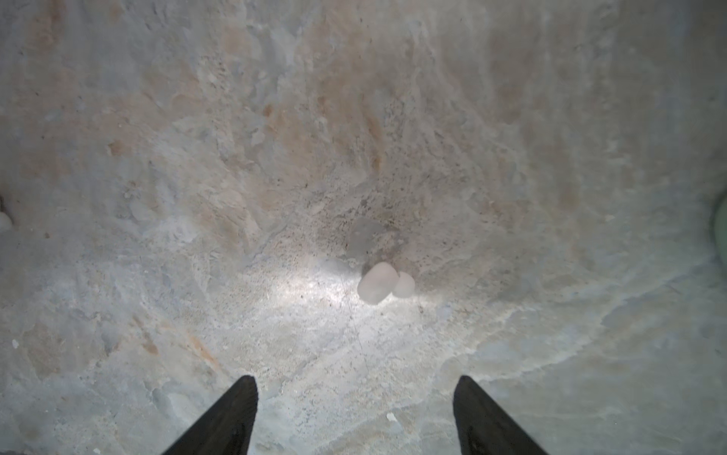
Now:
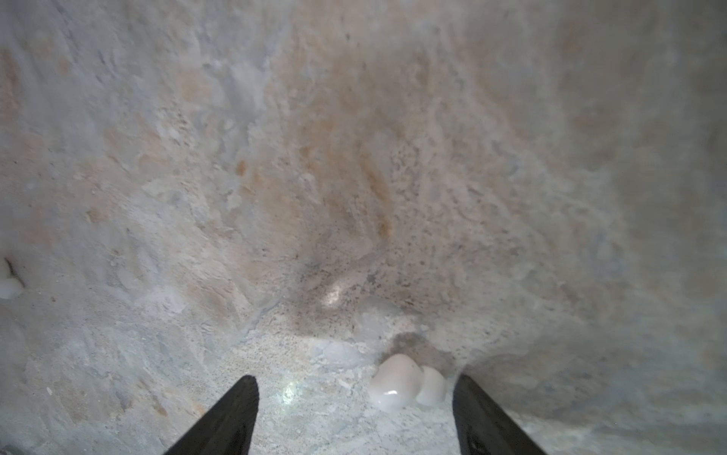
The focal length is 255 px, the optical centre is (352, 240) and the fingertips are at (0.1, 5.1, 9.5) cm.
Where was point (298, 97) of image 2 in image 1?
[321, 58]
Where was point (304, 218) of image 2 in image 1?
[316, 153]
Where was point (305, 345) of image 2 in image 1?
[305, 265]
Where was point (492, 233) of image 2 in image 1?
[449, 166]
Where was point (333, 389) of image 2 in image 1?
[325, 304]
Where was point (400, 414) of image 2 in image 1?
[378, 320]
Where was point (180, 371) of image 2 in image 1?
[180, 302]
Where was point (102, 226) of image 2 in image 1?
[123, 159]
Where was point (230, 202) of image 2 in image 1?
[254, 138]
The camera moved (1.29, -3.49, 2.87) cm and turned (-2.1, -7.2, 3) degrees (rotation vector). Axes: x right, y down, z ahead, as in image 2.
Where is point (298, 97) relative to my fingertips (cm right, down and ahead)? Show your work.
Same point in image 1: (321, 58)
Lens distortion: small, but non-square pixels can throw off triangulation
Depth ≈ 7.9 cm
Right of the camera ≈ -1.7 cm
Down from the camera ≈ -4.2 cm
Offset = (right, down, depth) - fingertips = (-1.7, -4.2, 7.9) - (0.1, 5.1, 9.5) = (-1.8, -9.3, -1.6) cm
If I closed now, would that point be between the fingertips? no
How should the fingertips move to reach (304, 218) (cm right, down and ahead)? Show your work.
Same point in image 1: (316, 153)
Lens distortion: small
Without the rotation = (316, 153) rotated by (2.1, 7.2, -3) degrees = (343, 145)
Disparity in y = 145 - 218 = -73 px
Pixels from centre = 145 - 240 = -95 px
Depth = (focal length × move down - pixels from centre × move ahead) / disparity = (255 × (-3.49) - (-95) × 2.87) / (-73) = (-889.95 - (-272.65)) / (-73) = -617.3 / (-73) = 8.5 cm
Right of the camera = (x - centre x) × depth / focal length = (304 - 352) × 8.5 / 255 = -1.6 cm
Down from the camera = (y - centre y) × depth / focal length = (218 - 240) × 8.5 / 255 = -0.7 cm
Offset = (right, down, depth) - fingertips = (-1.6, -0.7, 8.5) - (0.1, 5.1, 9.5) = (-1.7, -5.8, -1.0) cm
If I closed now, would that point be between the fingertips? no
